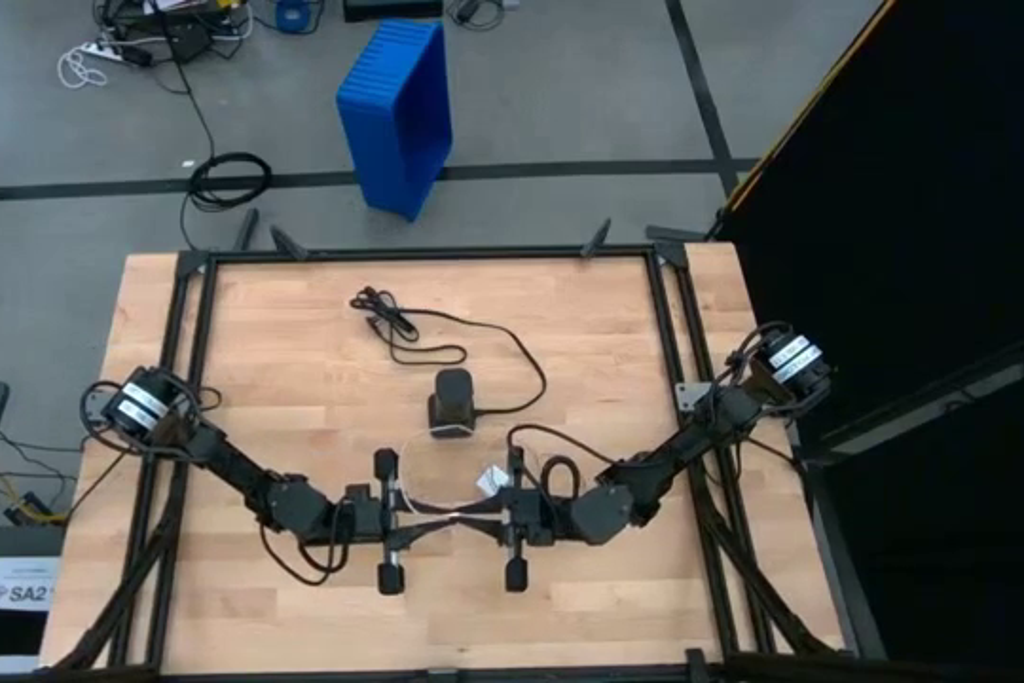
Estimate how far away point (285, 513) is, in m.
0.74
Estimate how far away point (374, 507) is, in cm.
75.0
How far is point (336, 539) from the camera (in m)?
0.80
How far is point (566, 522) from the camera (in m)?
0.77
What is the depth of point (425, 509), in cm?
80.5
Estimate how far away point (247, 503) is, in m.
0.81
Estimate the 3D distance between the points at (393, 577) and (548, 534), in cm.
20.4
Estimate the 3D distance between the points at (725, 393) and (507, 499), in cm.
29.9
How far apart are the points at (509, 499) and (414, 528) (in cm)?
13.0
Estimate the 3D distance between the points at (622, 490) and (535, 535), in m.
0.12
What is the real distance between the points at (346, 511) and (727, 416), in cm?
48.3
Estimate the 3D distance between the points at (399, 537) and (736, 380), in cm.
45.0
